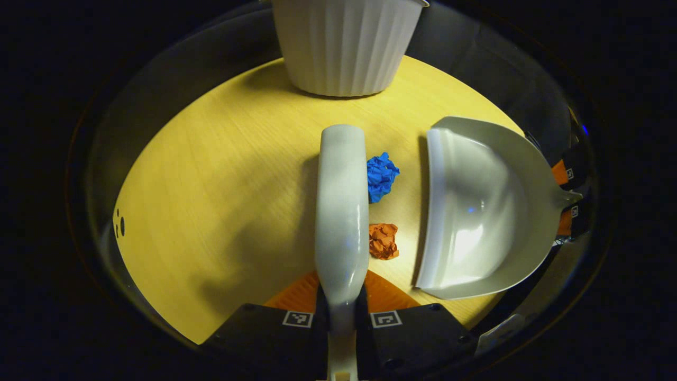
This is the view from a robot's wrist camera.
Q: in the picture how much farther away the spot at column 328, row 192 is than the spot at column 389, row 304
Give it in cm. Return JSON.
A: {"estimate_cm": 3}
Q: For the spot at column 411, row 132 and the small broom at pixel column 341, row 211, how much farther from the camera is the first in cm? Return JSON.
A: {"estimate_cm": 9}
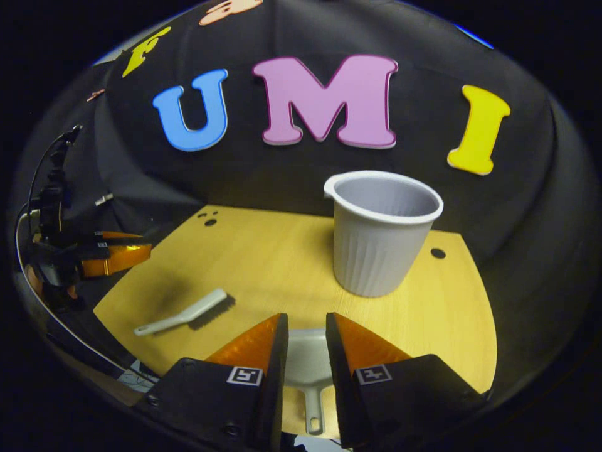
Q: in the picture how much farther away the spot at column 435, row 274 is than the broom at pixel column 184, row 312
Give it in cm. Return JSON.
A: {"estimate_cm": 11}
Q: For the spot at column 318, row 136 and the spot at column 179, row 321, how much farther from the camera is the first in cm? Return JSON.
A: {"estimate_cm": 14}
